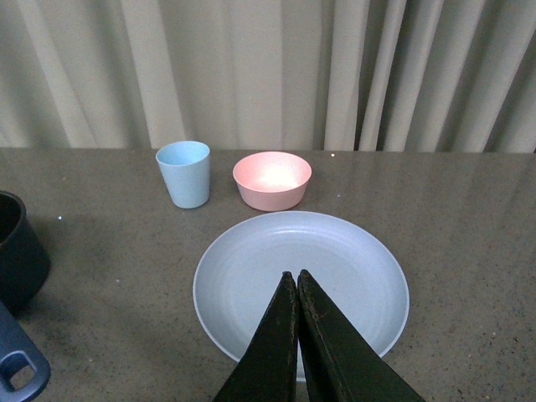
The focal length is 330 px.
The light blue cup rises 84 mm from the work surface.
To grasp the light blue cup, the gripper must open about 64 mm.
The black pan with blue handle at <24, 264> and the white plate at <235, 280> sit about 231 mm from each other.
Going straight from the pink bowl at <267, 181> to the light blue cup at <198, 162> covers 141 mm.
